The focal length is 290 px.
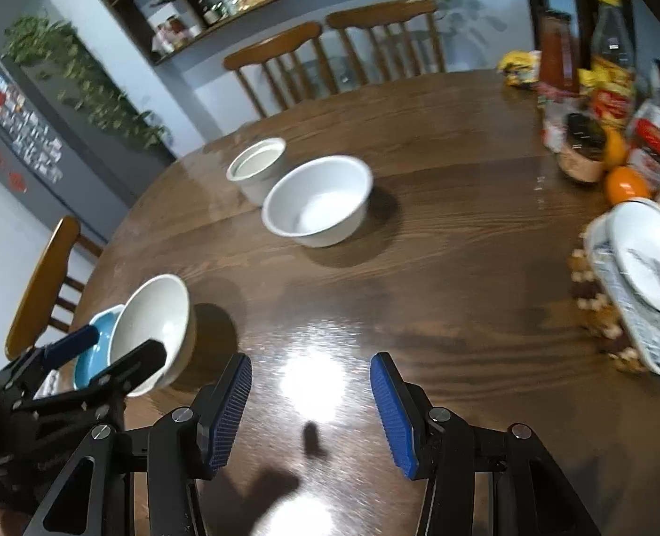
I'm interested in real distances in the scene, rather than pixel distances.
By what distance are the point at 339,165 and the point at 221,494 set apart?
1.148 feet

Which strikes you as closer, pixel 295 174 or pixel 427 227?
pixel 427 227

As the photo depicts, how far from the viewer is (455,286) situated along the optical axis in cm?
22.7

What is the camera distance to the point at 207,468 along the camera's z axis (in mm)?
61

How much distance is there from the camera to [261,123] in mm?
571

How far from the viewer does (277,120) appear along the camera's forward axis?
54.9 centimetres

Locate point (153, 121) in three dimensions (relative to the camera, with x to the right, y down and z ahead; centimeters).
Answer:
(-89.0, -77.3, 114.7)

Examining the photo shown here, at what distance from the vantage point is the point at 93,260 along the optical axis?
4.863 ft

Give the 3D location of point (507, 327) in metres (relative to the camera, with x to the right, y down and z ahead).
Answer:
(0.139, 0.044, 0.191)

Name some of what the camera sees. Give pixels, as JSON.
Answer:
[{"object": "patterned rectangular dish", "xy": [644, 334]}, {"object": "white plate", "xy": [651, 264]}]

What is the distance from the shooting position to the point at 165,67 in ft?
3.238

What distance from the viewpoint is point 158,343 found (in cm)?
13.1

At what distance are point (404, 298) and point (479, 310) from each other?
64mm

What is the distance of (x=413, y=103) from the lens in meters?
0.418

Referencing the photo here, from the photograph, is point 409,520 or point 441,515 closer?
point 441,515

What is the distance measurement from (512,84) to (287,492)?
2.155 ft

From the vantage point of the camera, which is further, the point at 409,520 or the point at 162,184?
the point at 162,184

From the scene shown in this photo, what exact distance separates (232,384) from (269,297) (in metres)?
0.198
